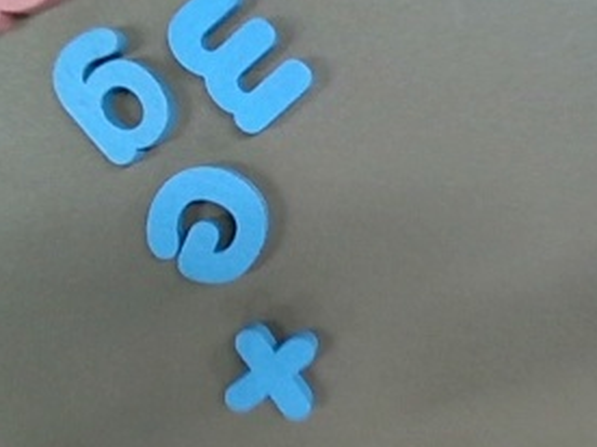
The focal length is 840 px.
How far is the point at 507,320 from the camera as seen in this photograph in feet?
0.762

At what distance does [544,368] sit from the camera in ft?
0.765

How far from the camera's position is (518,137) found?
0.224 meters

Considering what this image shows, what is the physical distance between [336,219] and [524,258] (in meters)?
0.054

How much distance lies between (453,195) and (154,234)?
3.20 inches

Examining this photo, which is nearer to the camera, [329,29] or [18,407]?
[329,29]

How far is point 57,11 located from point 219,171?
6.0 centimetres

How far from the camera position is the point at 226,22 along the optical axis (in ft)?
0.747

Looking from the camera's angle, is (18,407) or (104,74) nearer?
(104,74)

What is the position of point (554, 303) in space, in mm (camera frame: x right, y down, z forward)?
(73, 23, 230)

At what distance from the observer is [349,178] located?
23.1cm

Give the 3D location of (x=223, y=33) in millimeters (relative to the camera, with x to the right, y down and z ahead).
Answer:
(-19, -50, 228)

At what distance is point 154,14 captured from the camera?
0.754ft

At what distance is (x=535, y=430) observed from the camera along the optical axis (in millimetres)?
236

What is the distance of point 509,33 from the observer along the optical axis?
0.220 meters

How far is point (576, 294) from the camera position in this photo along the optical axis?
0.229 meters

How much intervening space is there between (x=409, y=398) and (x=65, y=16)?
14.0cm

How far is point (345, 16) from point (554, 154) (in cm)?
6.8

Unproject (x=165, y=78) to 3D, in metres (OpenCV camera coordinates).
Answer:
(-0.035, -0.038, 0.232)

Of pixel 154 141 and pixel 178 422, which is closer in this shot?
pixel 154 141

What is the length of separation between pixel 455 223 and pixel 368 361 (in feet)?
0.154
